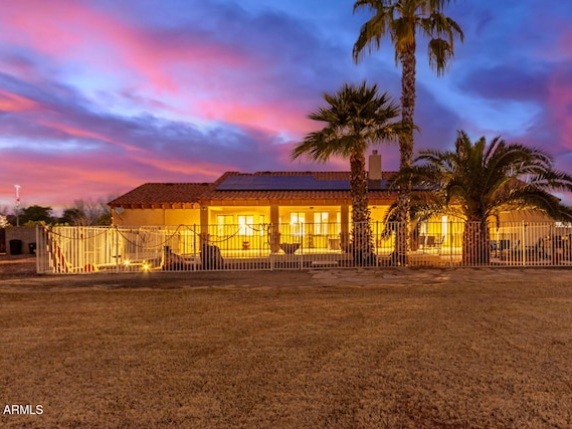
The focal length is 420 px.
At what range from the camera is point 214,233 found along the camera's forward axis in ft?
72.7

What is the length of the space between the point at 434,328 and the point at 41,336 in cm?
565

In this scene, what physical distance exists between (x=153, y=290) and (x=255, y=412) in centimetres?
736

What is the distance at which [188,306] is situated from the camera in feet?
26.7

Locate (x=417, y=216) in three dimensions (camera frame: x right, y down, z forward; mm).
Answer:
(4932, 77, 15663)

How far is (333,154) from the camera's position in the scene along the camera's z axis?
15190 mm

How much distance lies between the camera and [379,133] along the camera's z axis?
15.2 metres

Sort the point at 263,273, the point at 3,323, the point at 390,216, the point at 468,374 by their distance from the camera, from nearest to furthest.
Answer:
the point at 468,374 → the point at 3,323 → the point at 263,273 → the point at 390,216

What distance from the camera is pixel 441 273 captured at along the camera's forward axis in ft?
41.9

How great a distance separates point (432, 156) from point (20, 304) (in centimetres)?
1315

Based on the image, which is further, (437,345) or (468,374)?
(437,345)

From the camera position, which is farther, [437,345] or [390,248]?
[390,248]

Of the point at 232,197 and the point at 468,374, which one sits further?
the point at 232,197

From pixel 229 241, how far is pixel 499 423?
19.8 m

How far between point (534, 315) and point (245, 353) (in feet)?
16.2

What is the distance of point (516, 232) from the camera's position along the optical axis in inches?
654

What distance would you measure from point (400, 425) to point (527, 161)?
13.7m

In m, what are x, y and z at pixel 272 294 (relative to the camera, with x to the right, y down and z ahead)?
(-0.29, 1.81, 9.46)

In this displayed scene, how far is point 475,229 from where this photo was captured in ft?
47.5

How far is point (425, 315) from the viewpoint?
700cm

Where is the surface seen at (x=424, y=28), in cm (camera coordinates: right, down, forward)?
(522, -700, 1574)

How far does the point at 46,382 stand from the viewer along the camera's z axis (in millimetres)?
4200

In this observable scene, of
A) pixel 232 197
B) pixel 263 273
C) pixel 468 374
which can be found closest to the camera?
pixel 468 374
